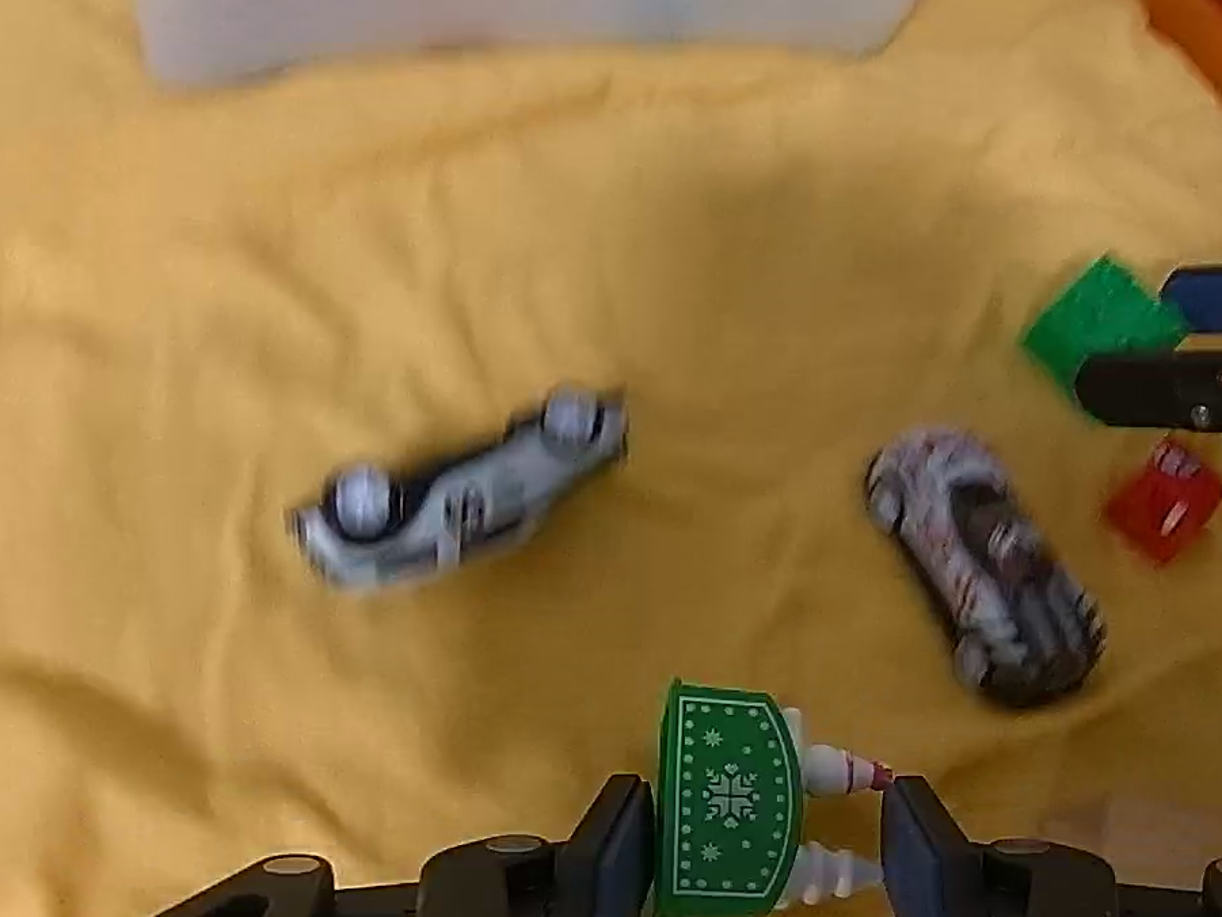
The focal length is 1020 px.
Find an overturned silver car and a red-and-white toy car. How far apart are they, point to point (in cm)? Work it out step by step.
Overturned silver car: pixel (463, 491), depth ≈ 16.4 cm
Red-and-white toy car: pixel (983, 558), depth ≈ 19.8 cm
Difference across the image ≈ 9.4 cm
Depth difference = 19.8 - 16.4 = 3.4 cm
Straight-line distance = sqrt(difference across the image^2 + depth difference^2) = sqrt(9.4^2 + 3.4^2) = 10.0 cm
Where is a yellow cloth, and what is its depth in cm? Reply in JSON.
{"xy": [87, 285], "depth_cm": 17.6}
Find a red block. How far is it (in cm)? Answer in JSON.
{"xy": [1165, 503], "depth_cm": 22.5}
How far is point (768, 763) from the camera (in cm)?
14.4
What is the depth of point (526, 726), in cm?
17.2
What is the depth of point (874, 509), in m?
0.21
